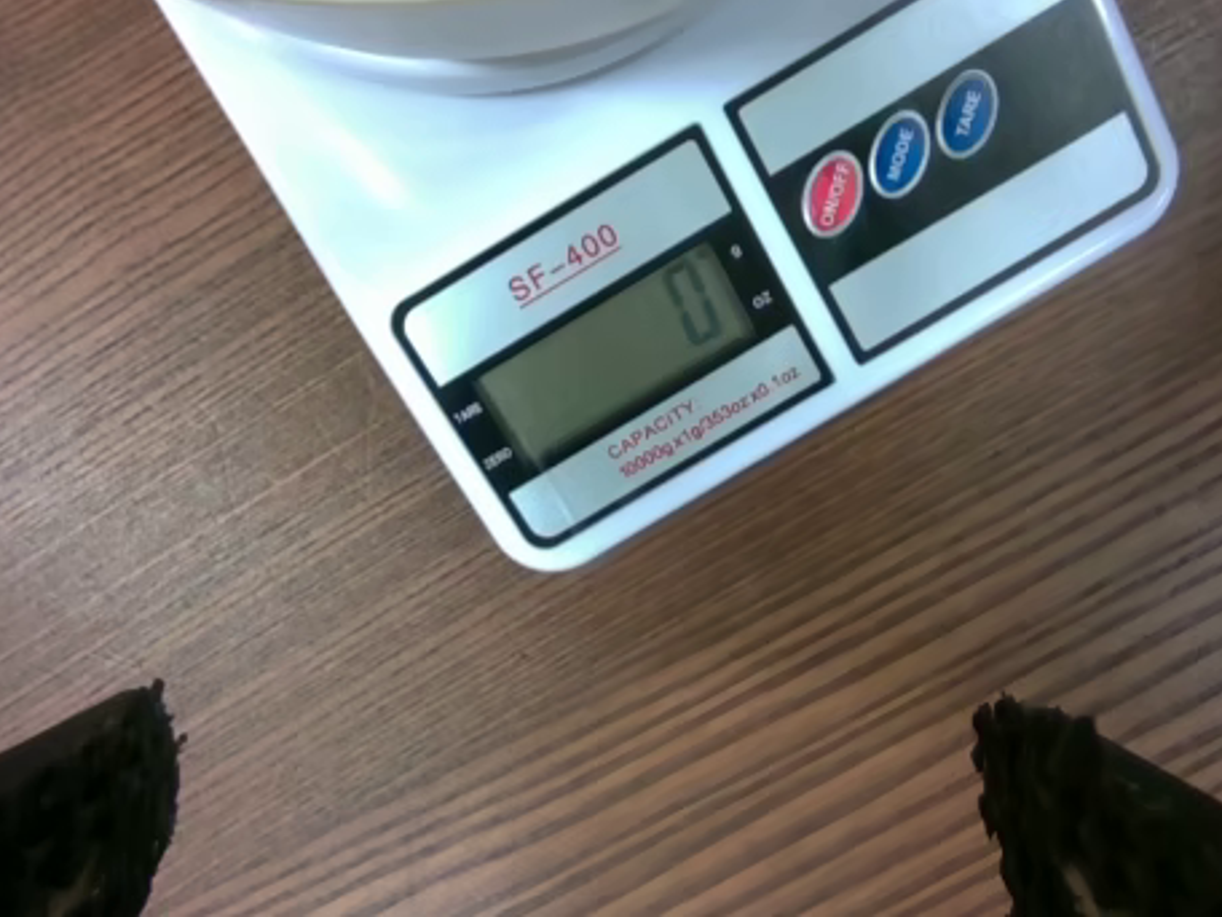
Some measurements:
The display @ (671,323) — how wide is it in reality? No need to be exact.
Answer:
Approximately 2cm.
